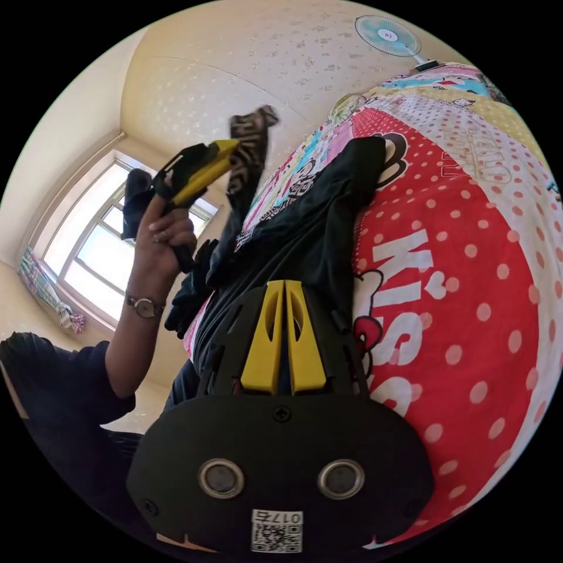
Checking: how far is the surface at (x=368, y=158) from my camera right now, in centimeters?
~14.9 centimeters.
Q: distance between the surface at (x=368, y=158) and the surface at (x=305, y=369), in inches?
~9.2 inches.
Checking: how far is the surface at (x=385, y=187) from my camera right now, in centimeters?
~13.0 centimeters.
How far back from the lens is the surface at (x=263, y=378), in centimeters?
~6.1 centimeters.
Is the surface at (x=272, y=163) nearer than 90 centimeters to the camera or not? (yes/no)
No.
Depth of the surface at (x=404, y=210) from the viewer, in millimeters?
~93 millimeters.
